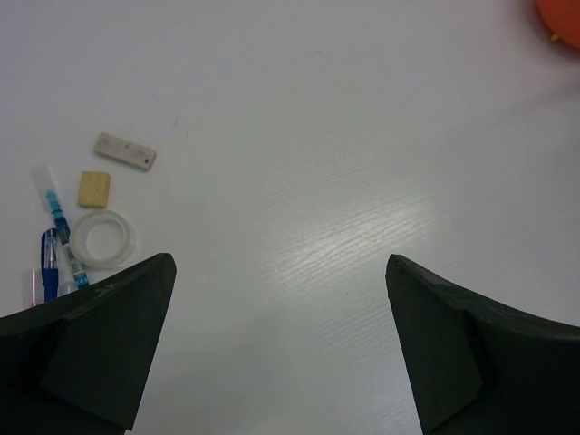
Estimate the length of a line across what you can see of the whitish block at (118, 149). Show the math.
True span ≈ 5.7 cm
Opposite edges: (96, 141), (153, 162)
Apparent span = sqrt((153 - 96)^2 + (162 - 141)^2) = 61 px
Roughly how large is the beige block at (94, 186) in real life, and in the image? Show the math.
True span ≈ 3.4 cm
Opposite edges: (92, 207), (96, 171)
Apparent span = sqrt((96 - 92)^2 + (207 - 171)^2) = 36 px
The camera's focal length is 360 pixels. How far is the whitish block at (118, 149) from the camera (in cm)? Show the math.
Depth = focal length * true span / apparent span = 360 * 5.7 / 61 = 33.6 cm
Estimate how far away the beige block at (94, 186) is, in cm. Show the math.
Depth = focal length * true span / apparent span = 360 * 3.4 / 36 = 34.0 cm
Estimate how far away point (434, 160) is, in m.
0.391
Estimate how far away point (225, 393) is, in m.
0.308
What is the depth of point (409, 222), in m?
0.370
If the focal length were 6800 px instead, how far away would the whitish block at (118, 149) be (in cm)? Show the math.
Depth = focal length * true span / apparent span = 6800 * 5.7 / 61 = 635.4 cm
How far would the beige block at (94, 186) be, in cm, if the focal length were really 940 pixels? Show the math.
Depth = focal length * true span / apparent span = 940 * 3.4 / 36 = 88.8 cm
